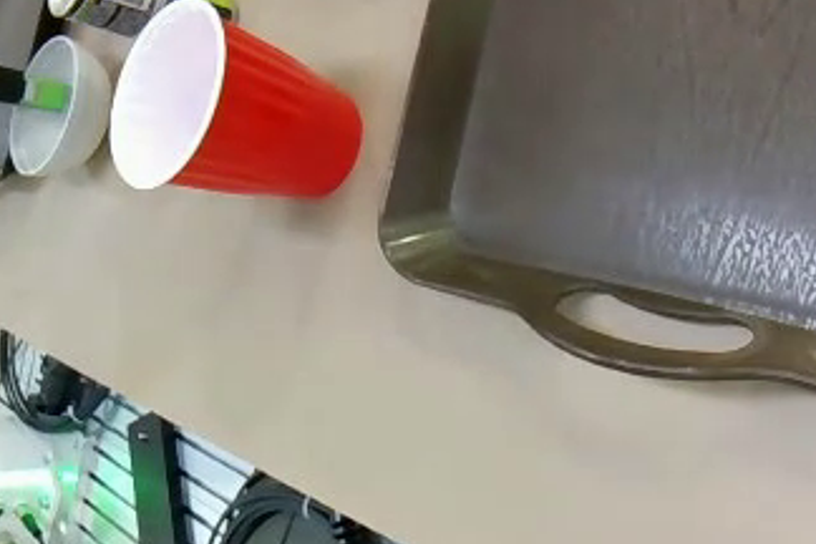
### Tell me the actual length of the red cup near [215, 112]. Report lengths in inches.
5.1 inches

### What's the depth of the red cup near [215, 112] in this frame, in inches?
15.6 inches

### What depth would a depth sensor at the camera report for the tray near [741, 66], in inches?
12.6 inches

